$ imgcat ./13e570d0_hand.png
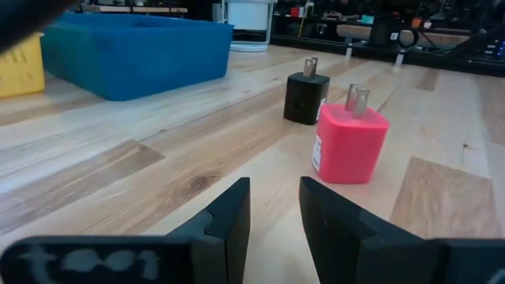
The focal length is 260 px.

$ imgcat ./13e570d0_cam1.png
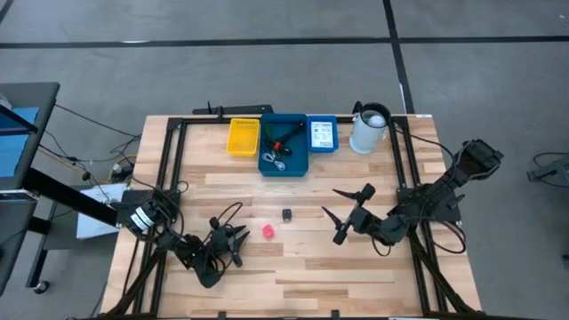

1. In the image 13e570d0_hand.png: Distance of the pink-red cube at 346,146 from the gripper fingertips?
Distance from the fingertips to the pink-red cube at 346,146: 6.2 cm.
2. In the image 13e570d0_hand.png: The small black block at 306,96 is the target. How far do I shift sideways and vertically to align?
You point straight at the small black block at 306,96 after moving 3.5 cm right and 1.9 cm up.
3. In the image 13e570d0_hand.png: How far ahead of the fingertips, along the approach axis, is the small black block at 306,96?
Measured along the approach axis, the fingertips are short of the small black block at 306,96 by 12.7 cm.
